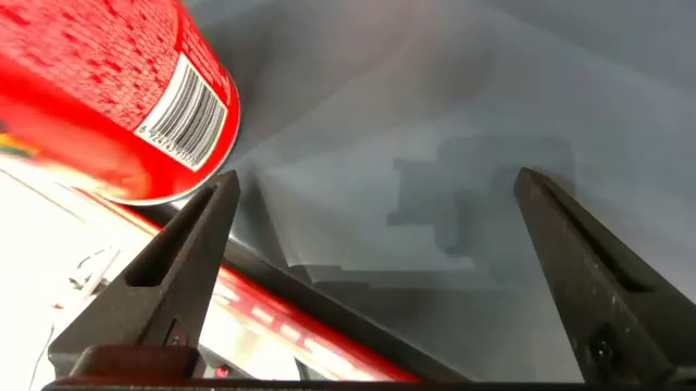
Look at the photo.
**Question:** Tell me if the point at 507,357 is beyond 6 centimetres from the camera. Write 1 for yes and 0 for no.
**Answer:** 1

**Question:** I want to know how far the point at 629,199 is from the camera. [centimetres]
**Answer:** 13.7

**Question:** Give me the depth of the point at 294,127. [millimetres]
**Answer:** 144

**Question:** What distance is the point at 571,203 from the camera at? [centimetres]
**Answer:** 10.4

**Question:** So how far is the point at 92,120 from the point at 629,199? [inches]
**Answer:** 7.0

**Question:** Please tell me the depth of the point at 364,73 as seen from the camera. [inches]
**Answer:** 5.9

